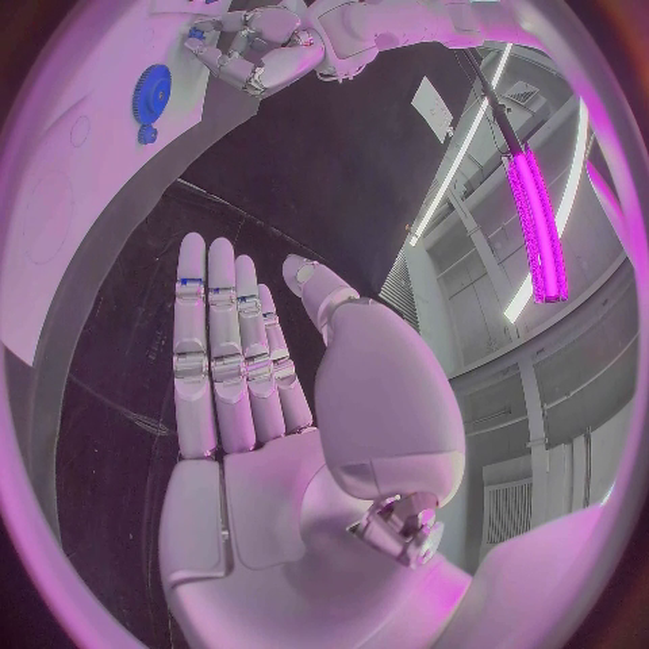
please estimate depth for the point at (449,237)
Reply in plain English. It's roughly 8.3 feet from the lens.
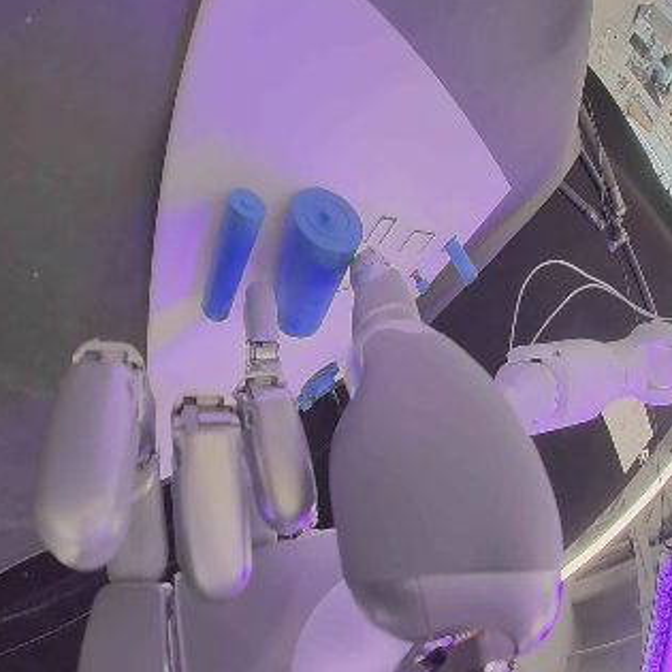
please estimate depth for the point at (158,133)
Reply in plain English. It's roughly 0.2 feet from the lens.
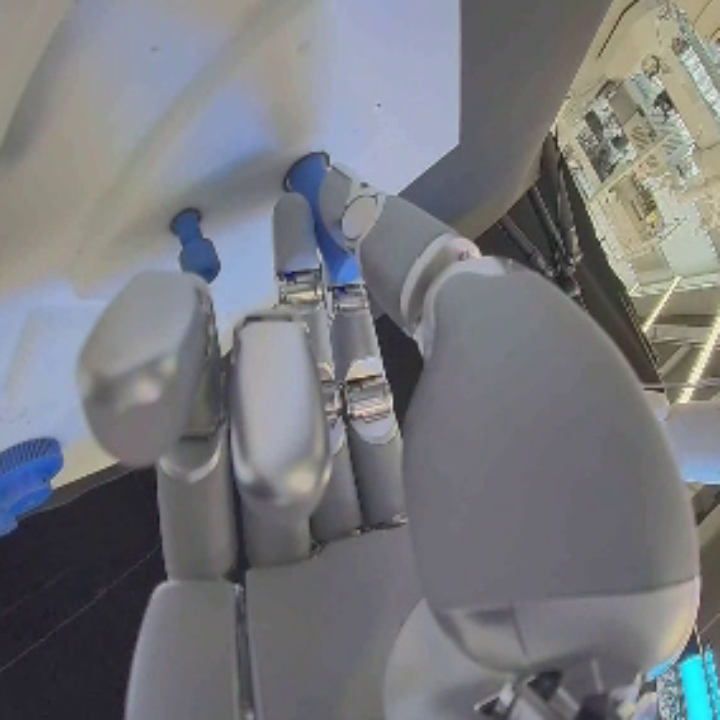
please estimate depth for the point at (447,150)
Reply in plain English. It's roughly 0.7 feet from the lens.
